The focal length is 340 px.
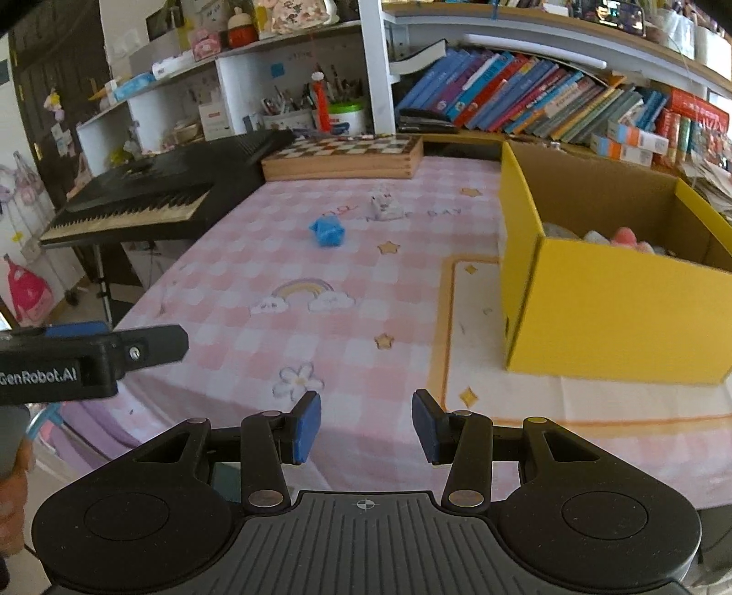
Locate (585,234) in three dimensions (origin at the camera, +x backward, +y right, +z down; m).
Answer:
(-0.343, 0.262, -0.100)

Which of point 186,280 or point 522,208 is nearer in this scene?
point 522,208

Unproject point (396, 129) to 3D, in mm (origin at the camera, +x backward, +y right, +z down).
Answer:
(-639, 60, -391)

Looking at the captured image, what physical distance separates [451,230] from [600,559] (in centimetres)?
39.5

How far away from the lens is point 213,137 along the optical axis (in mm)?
808

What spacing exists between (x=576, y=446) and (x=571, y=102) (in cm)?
76.3

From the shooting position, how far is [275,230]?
0.445 metres

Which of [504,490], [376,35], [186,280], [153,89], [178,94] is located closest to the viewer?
[504,490]

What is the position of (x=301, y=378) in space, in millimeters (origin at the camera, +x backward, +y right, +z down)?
(-258, -52, 48)

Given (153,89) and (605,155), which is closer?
(605,155)

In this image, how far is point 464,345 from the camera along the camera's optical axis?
26.5cm

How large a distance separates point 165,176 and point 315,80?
0.416 m

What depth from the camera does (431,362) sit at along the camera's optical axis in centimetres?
25.7

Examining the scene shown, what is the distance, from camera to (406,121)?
628mm

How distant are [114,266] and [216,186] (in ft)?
4.352

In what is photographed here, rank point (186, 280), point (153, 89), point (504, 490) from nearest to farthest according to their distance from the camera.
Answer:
point (504, 490), point (186, 280), point (153, 89)

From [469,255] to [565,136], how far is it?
0.504 meters

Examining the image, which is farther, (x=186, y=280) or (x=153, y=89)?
(x=153, y=89)

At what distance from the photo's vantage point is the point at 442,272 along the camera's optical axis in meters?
0.338

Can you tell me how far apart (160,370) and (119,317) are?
1.084 metres

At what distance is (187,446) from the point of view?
6.9 cm

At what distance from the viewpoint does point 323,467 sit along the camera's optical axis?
0.251 metres

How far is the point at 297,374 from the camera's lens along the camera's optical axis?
0.261 metres
